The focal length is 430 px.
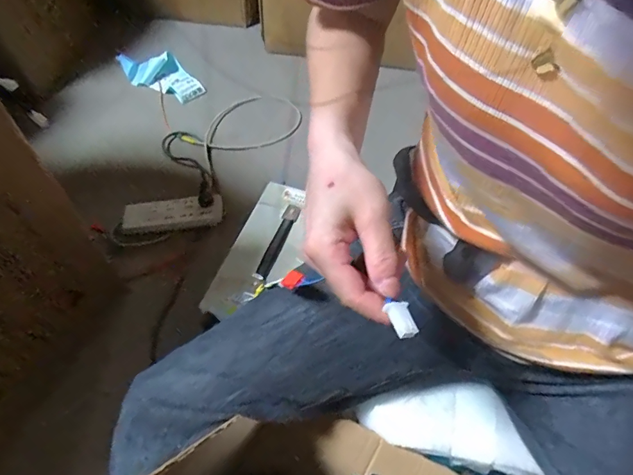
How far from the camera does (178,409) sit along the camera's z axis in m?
0.389

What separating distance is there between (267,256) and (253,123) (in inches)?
23.00

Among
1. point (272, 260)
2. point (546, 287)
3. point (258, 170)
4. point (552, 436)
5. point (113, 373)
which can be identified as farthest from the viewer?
point (258, 170)

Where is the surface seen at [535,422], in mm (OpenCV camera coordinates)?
(197, 167, 402)

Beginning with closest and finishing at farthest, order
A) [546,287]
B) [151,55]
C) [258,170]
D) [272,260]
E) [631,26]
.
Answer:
[631,26] → [546,287] → [272,260] → [258,170] → [151,55]

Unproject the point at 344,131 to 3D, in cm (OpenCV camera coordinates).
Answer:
(1.7, -6.9, 28.0)

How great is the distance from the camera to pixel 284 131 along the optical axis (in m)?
1.185

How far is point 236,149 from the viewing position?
1.149 meters

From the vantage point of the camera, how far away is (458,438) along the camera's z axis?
0.473 m

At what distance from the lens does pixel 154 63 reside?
1305 mm

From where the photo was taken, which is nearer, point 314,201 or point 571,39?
point 571,39

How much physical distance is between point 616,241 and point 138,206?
92.3cm

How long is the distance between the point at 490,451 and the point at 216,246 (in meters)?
0.720

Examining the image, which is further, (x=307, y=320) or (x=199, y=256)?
(x=199, y=256)

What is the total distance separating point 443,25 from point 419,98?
21.52 inches

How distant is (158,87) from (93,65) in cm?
19.0

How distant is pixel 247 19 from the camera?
146.5cm

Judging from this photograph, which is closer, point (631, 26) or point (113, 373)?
point (631, 26)

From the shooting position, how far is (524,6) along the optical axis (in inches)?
8.39

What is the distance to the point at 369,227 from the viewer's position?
0.247m

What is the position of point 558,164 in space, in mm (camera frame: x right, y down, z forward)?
(141, -43, 261)

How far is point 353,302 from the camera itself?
246 millimetres
